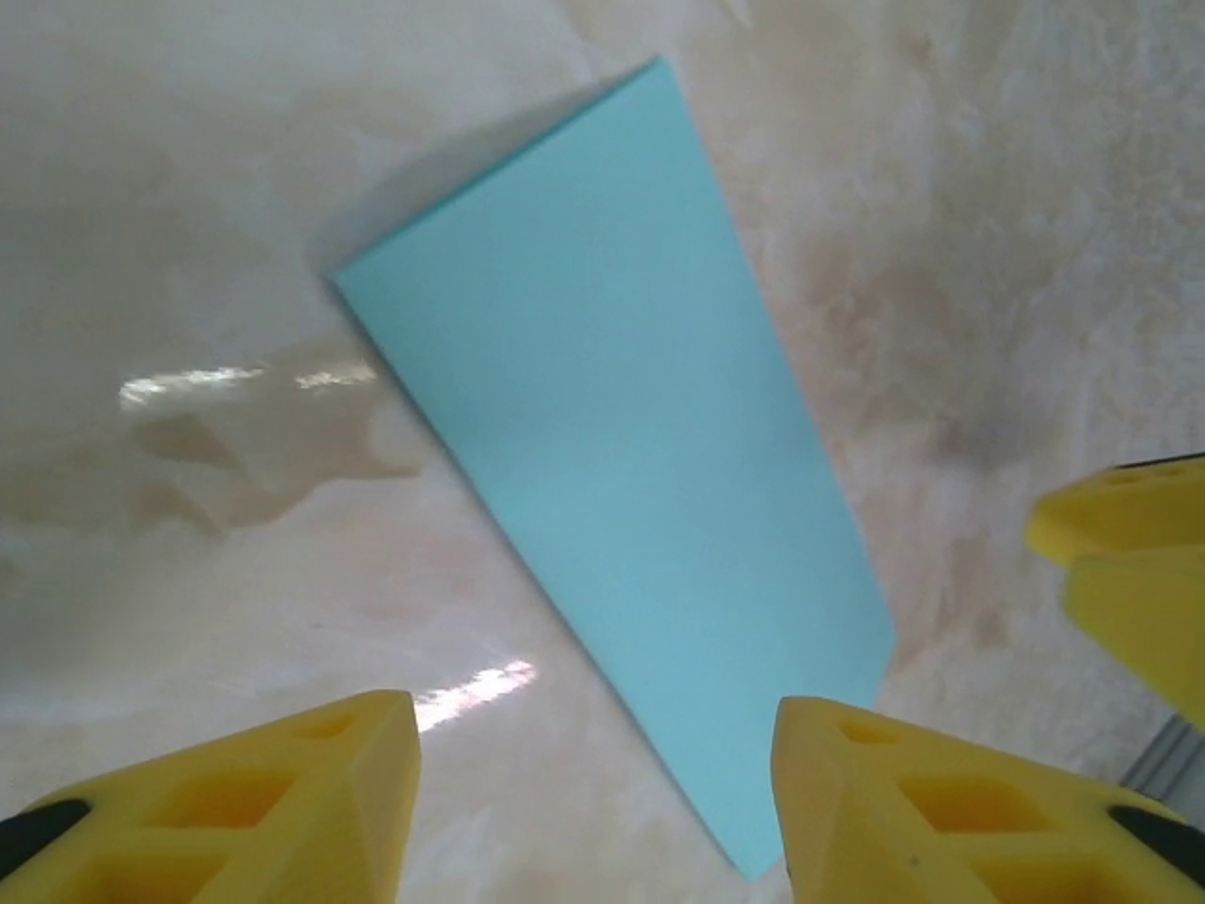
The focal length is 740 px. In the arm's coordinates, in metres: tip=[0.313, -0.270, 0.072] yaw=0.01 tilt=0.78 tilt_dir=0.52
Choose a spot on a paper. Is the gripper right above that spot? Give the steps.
Paper: at (567, 315)
Where the gripper would land: (394, 617)
Error right in the picture ≈ 0.039 m
Error up in the picture ≈ 0.057 m
Picture right, in the arm's axes = (cos(yaw), sin(yaw)) = (cos(0.01), sin(0.01)) = (1.000, 0.010)
Picture up, in the arm's axes = (-sin(yaw), cos(yaw)) = (-0.010, 1.000)
Move = error right × picture right + error up × picture up = 0.039 × (1.000, 0.010) + 0.057 × (-0.010, 1.000) = (0.038, 0.057) m
Target = tip + move = (0.313, -0.270) + (0.038, 0.057) = (0.351, -0.213) m
Distance to move = √(0.038² + 0.057²) = 0.069 m
Lined up (within 0.02 m)? 0.069 ≥ 0.02, so no
